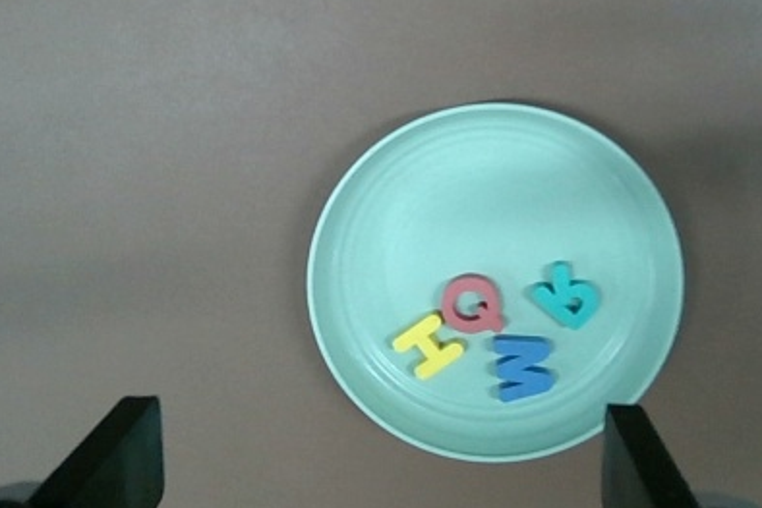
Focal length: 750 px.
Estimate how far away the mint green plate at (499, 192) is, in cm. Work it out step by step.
Actual span ≈ 19.8 cm
Edge pixels: (308, 282), (681, 282)
Apparent span = 681 − 308 = 373 px
Distance = focal length × actual span ÷ apparent span = 750 × 19.8 ÷ 373 = 39.8 cm
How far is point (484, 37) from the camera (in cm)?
40.5
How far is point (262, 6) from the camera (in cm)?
40.5
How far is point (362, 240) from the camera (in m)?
0.417
